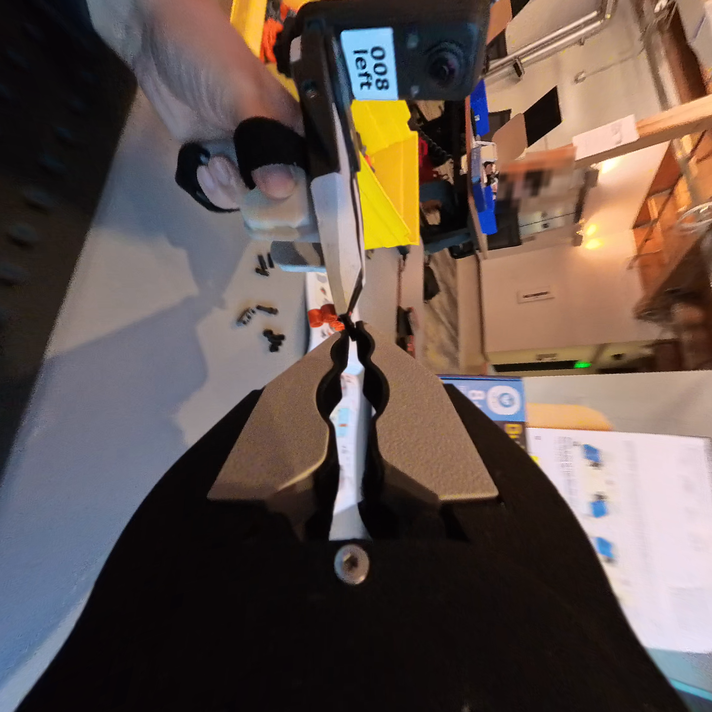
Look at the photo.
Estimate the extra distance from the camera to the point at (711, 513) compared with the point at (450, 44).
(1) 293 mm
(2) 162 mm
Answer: 1
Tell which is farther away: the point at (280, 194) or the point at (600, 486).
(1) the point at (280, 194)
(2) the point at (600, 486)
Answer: 2
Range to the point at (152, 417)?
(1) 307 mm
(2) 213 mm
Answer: 2
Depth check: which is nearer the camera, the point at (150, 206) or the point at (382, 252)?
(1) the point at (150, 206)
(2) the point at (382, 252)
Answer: 1
